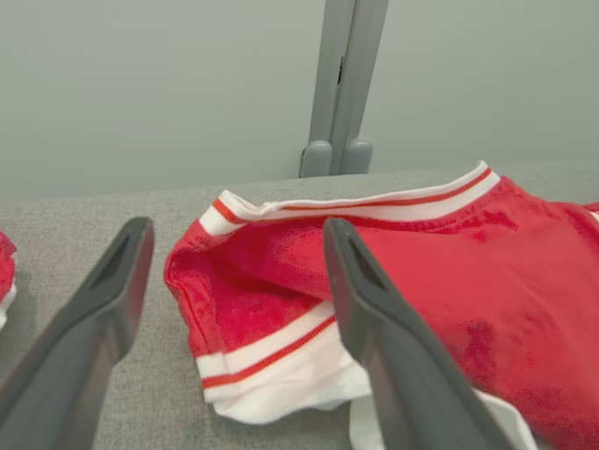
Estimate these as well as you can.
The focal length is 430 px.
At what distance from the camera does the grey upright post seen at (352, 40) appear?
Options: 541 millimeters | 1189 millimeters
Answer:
541 millimeters
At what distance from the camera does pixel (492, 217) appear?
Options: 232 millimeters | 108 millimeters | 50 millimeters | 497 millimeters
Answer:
232 millimeters
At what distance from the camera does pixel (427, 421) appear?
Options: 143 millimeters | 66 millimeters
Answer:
66 millimeters
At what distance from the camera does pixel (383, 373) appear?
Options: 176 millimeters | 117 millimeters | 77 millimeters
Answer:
77 millimeters
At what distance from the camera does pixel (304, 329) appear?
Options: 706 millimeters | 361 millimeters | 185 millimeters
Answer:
185 millimeters
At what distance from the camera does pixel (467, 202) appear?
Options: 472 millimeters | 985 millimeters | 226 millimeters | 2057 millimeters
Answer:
226 millimeters
